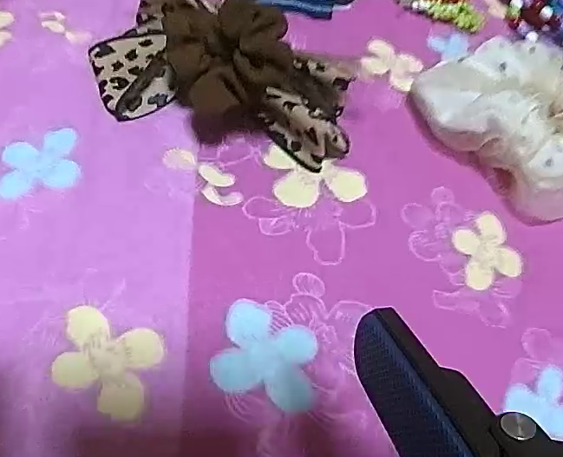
(1) the depth at the bed @ [153, 231]? Round it.
Solution: 8in.
(2) Who is nearer to the camera, the point at [324, 310] or the point at [331, 69]?
Solution: Going with the point at [324, 310].
(3) Tell me the distance from the viewpoint to the point at [220, 209]. Round it.
Solution: Roughly 8in from the viewpoint.
(4) Give an estimate of the distance between the point at [324, 310] and the bed @ [153, 231]. Round it.
Solution: roughly 3in
(5) Find the difference in distance from the camera, the point at [460, 29] versus the point at [0, 156]. Round it.
Solution: Depth difference is 5in.
